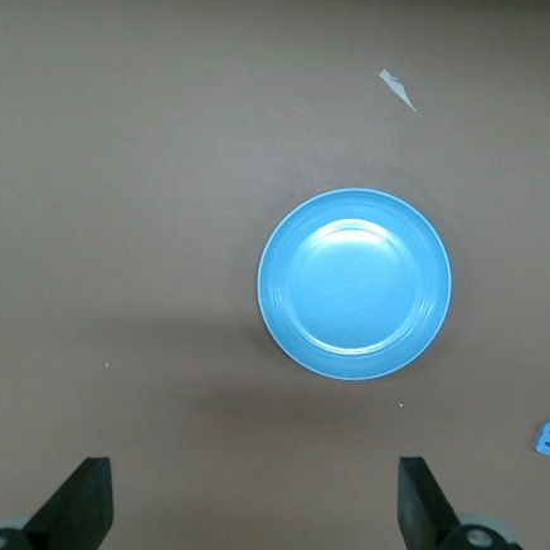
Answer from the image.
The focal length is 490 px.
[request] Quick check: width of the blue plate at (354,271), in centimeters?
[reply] 19.8 centimeters
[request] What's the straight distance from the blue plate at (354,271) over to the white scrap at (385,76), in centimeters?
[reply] 20.5 centimeters
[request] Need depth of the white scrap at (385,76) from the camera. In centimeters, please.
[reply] 50.4 centimeters
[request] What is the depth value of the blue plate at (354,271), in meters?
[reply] 0.517 meters
